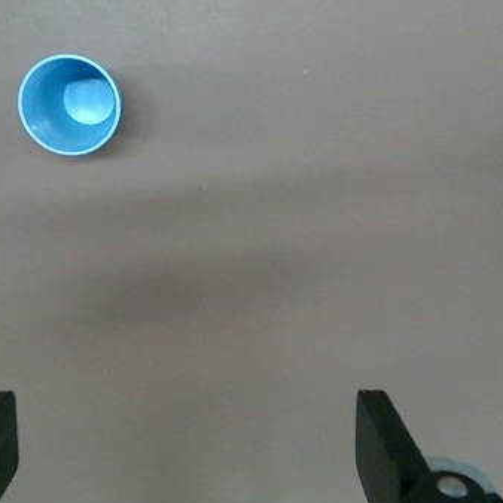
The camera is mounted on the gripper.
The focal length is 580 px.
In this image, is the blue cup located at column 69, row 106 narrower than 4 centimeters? no
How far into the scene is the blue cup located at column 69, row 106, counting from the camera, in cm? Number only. 54.4
